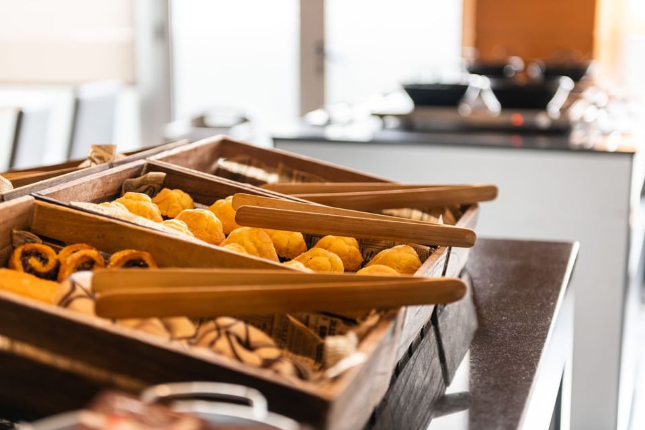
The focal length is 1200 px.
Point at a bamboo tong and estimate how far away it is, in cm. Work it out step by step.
Pixel: (259, 293)
Edges: (97, 293), (465, 287)
Size in pixels = √((465 - 97)² + (293 - 287)²) = 368 px
Real size ≈ 28.1 cm
Distance = focal length × real size / size in pixels = 1200 × 28.1 / 368 = 91.6 cm
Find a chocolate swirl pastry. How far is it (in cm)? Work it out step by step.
Pixel: (244, 345)
Edges: (200, 327), (304, 371)
Size in pixels = √((304 - 200)² + (371 - 327)²) = 113 px
Real size ≈ 8.4 cm
Distance = focal length × real size / size in pixels = 1200 × 8.4 / 113 = 89.2 cm
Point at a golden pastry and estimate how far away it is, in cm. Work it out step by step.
Pixel: (253, 242)
Edges: (230, 232), (277, 254)
Size in pixels = √((277 - 230)² + (254 - 232)²) = 52 px
Real size ≈ 4.6 cm
Distance = focal length × real size / size in pixels = 1200 × 4.6 / 52 = 106.2 cm
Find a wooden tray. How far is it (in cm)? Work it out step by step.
Pixel: (228, 187)
Edges: (43, 191), (456, 275)
Size in pixels = √((456 - 43)² + (275 - 191)²) = 421 px
Real size ≈ 41.1 cm
Distance = focal length × real size / size in pixels = 1200 × 41.1 / 421 = 117.1 cm
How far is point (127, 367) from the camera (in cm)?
84.3
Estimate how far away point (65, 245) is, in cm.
103.7
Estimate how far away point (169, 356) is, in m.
0.834
